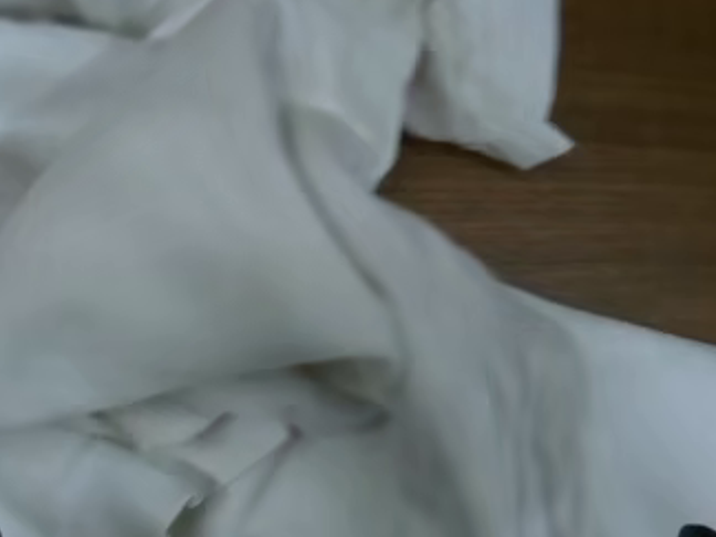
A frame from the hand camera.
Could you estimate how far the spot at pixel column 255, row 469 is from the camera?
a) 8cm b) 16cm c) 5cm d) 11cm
b
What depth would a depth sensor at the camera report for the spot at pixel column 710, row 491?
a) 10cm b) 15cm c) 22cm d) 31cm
c
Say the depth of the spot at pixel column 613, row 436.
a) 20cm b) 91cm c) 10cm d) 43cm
a
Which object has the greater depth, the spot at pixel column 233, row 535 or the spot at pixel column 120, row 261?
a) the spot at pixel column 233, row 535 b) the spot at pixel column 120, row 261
a
